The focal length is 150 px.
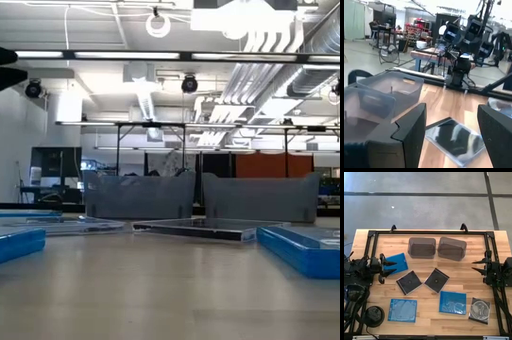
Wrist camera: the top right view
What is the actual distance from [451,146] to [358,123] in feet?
0.81

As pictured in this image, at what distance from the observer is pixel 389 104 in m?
0.42

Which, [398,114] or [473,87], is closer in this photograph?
[398,114]

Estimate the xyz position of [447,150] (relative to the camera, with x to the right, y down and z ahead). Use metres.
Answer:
(0.047, 0.158, 0.353)

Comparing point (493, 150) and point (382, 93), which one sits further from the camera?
point (382, 93)

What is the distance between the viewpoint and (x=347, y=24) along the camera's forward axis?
466.2 cm

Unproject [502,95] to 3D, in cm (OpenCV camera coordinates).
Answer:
(39.0, 6.2, 75.3)

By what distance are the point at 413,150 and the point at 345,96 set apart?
0.40 m

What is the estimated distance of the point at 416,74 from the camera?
2.931ft

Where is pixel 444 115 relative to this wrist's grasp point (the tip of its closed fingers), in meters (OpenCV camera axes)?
(0.037, 0.087, 0.403)

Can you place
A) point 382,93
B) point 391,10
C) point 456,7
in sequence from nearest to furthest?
point 382,93 < point 456,7 < point 391,10

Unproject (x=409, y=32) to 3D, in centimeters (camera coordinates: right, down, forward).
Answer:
(-54.1, -152.9, 459.9)

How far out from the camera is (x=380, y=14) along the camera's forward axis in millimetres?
4882

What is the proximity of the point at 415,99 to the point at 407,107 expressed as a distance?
1.79 inches

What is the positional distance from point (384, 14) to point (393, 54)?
4.411 feet

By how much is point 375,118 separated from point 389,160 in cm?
41.7

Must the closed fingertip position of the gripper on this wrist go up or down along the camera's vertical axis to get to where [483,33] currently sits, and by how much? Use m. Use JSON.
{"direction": "up", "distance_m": 0.212}

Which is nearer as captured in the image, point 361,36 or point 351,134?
point 351,134

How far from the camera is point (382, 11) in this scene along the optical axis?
4.85 meters

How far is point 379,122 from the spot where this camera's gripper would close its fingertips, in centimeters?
36.0

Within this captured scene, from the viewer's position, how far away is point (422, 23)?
14.438 feet

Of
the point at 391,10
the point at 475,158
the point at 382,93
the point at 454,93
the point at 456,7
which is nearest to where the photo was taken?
the point at 475,158

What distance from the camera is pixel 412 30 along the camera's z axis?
179.33 inches

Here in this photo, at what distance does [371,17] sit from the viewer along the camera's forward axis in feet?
16.24

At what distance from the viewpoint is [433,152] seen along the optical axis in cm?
34.0

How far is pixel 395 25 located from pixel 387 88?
4.72 m

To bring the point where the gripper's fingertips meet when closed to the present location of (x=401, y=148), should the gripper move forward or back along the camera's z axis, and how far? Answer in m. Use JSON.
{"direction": "back", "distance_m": 0.049}
